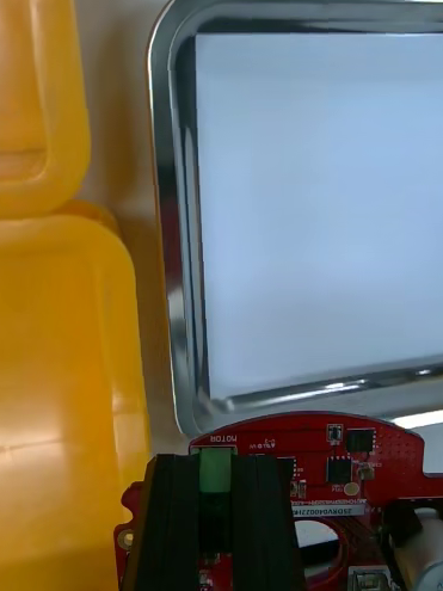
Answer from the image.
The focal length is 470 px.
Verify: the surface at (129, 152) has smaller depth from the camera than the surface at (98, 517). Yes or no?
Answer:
yes
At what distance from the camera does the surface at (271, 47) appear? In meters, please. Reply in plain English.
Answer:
The surface at (271, 47) has a depth from the camera of 0.228 metres.
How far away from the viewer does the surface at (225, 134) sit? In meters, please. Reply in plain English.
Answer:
From the lens, the surface at (225, 134) is about 0.241 metres away.
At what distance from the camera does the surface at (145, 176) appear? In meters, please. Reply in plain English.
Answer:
Measured from the camera, the surface at (145, 176) is 0.244 metres away.
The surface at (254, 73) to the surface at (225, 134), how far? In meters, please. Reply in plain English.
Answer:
In the real scene, the surface at (254, 73) and the surface at (225, 134) are separated by 0.034 metres, point to point.
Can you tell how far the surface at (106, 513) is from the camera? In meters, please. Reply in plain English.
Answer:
The distance between the lens and the surface at (106, 513) is 0.322 metres.
